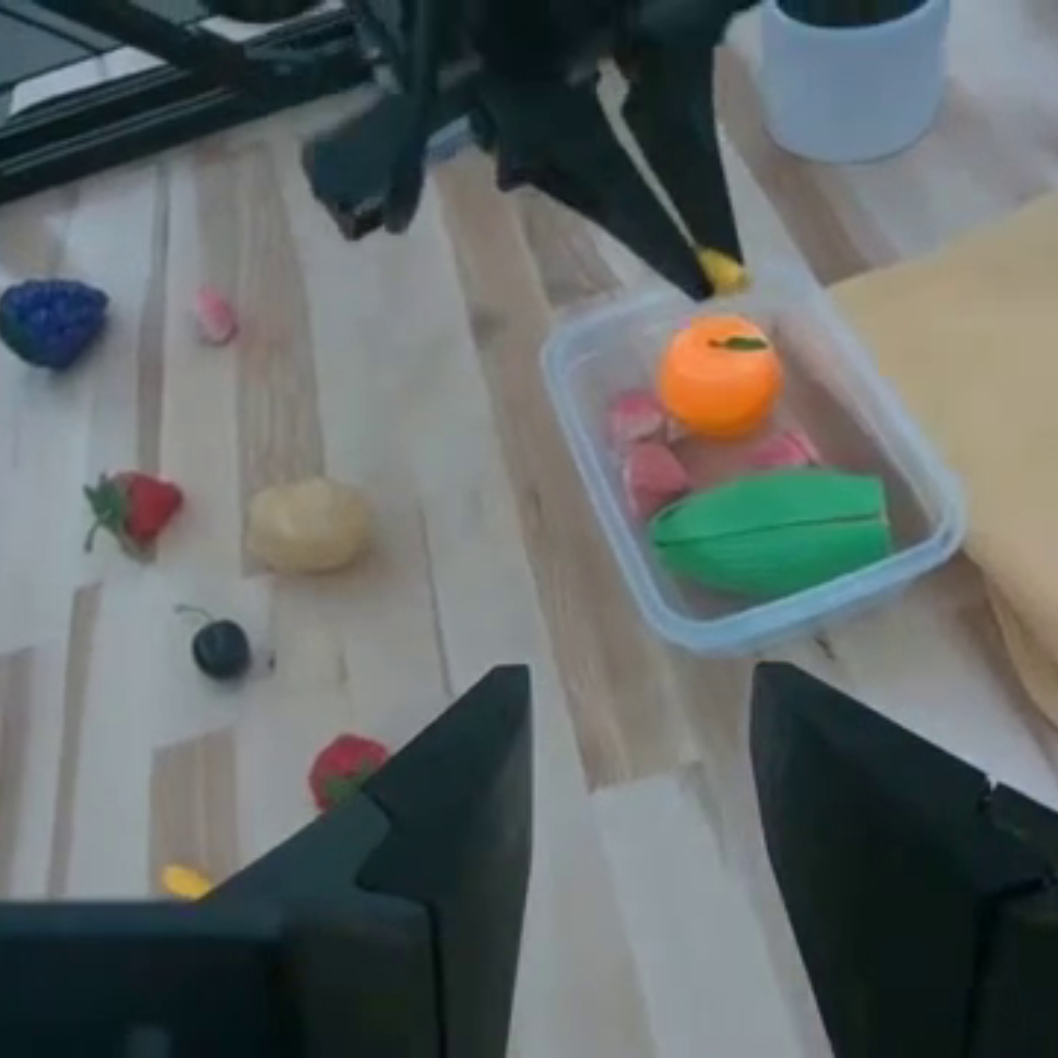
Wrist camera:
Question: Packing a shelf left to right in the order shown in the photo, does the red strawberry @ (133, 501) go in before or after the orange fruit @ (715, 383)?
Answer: Before

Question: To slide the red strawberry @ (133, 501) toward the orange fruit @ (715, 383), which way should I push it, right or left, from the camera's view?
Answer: Right

